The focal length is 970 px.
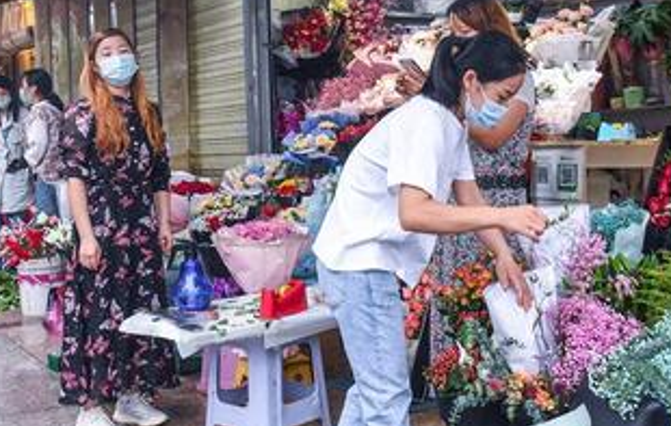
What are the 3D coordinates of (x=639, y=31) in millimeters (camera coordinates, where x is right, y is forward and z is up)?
(1711, 5341, 1022)

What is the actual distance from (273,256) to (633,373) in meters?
2.21

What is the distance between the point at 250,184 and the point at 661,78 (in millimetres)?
2700

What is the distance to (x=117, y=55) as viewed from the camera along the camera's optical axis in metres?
4.62

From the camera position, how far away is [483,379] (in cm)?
324

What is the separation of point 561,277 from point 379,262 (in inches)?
25.2

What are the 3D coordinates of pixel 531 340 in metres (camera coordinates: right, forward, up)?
(0.64, 3.15, -0.42)

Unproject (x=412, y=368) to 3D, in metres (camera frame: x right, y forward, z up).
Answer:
(0.39, 4.96, -0.79)

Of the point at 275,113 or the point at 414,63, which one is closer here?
the point at 414,63

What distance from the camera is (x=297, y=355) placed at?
4952mm

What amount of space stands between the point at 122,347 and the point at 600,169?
2.64 metres

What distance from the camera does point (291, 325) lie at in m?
4.32

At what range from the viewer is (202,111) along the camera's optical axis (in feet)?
30.1

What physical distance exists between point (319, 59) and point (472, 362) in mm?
5235

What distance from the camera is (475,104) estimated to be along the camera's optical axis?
324 centimetres

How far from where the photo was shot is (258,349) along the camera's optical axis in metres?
4.33

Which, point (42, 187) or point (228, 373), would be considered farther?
point (42, 187)

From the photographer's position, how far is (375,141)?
3285 mm

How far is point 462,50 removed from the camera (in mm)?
3200

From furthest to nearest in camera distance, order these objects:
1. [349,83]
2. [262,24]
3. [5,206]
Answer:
[5,206]
[262,24]
[349,83]

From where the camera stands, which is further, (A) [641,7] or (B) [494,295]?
(A) [641,7]

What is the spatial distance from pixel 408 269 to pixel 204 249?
9.27ft

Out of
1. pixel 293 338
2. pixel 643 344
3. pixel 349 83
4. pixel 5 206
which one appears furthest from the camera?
pixel 5 206
